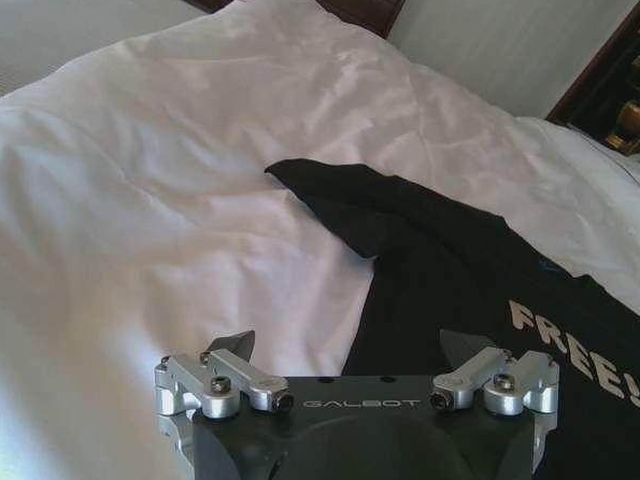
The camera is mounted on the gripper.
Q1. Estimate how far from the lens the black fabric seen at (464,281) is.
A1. The black fabric seen at (464,281) sits about 458 mm away.

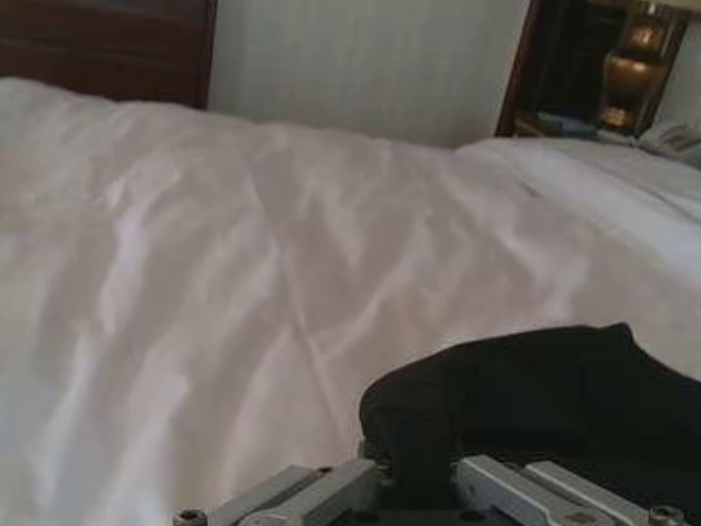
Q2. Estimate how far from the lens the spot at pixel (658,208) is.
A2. The spot at pixel (658,208) sits about 1187 mm away.

